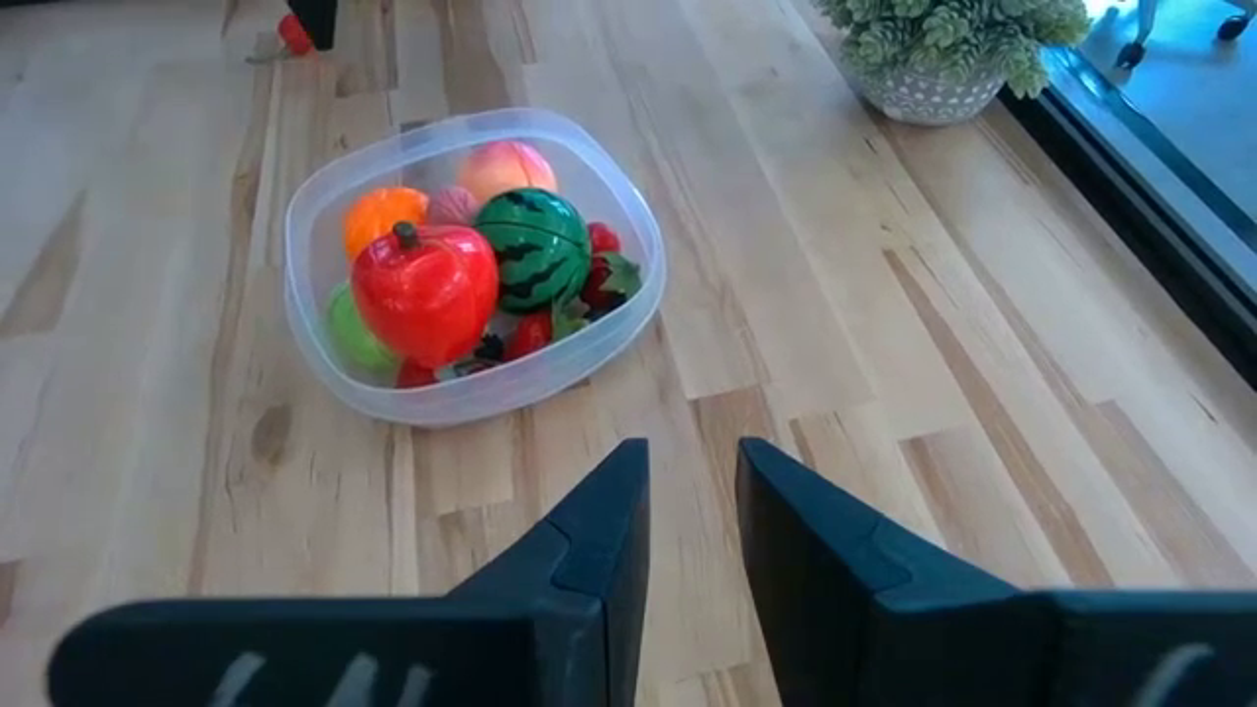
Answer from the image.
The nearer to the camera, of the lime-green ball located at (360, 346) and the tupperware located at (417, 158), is the lime-green ball.
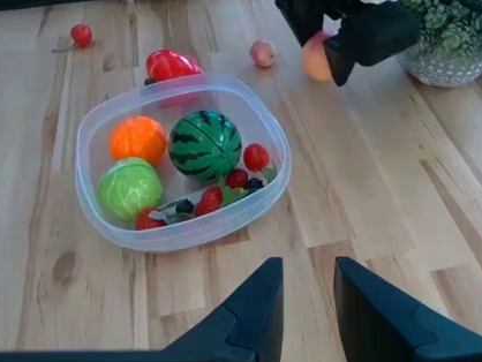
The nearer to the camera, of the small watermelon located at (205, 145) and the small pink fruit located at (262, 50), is the small watermelon.
